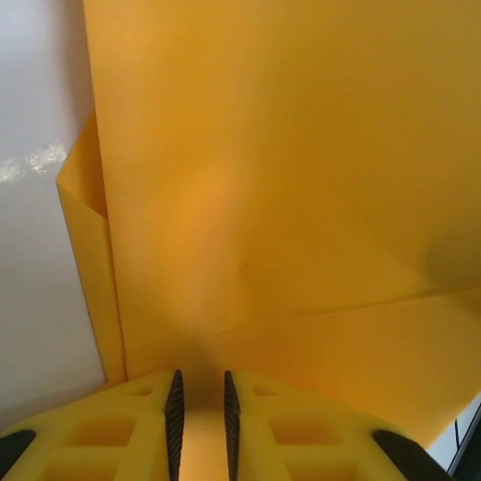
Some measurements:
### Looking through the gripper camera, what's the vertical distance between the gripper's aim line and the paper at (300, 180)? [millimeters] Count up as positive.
42

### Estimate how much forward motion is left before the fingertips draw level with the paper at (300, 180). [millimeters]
27

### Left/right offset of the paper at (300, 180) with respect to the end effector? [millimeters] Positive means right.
24

